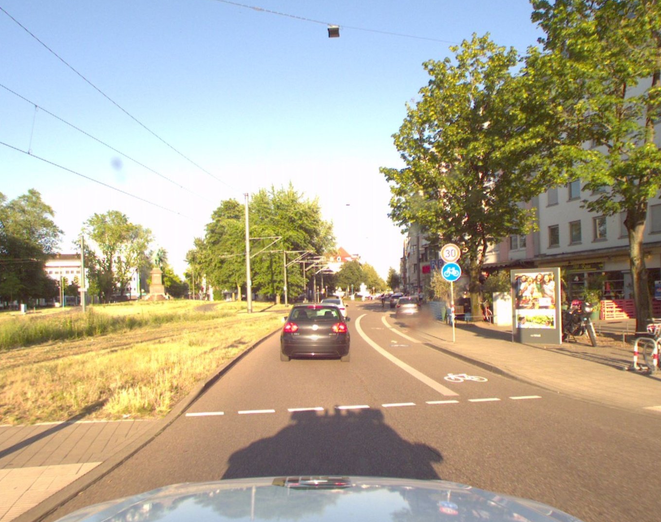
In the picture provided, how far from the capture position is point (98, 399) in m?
6.78

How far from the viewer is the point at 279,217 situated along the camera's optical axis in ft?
204

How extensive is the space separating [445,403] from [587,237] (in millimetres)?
28935

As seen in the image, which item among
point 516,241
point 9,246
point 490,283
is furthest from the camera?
point 9,246

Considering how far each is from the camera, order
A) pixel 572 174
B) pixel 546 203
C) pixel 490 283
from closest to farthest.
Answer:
pixel 572 174 → pixel 490 283 → pixel 546 203

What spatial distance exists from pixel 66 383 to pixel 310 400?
480cm

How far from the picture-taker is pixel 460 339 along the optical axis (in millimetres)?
17014

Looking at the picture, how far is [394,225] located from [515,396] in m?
21.3

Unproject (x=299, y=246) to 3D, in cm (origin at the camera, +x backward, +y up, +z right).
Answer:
(-6492, 191, -446)

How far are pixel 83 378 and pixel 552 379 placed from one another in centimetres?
877

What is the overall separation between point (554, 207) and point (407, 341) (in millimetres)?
22252

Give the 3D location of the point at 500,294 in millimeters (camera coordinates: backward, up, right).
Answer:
(-23533, -1668, 8245)

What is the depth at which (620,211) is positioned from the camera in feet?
47.3

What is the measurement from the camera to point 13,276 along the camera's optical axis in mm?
76077

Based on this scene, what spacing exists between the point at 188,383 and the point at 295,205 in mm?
54919

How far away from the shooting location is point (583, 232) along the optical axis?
31.7 meters

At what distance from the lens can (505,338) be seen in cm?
1688

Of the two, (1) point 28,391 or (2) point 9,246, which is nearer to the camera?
(1) point 28,391

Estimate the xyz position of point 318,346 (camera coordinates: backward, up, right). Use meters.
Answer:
(-10.75, -1.95, -0.30)

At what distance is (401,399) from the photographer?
7282 millimetres

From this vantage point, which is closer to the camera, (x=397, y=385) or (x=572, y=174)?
(x=397, y=385)

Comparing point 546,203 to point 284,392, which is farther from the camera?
point 546,203

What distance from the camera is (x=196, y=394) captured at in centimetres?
722
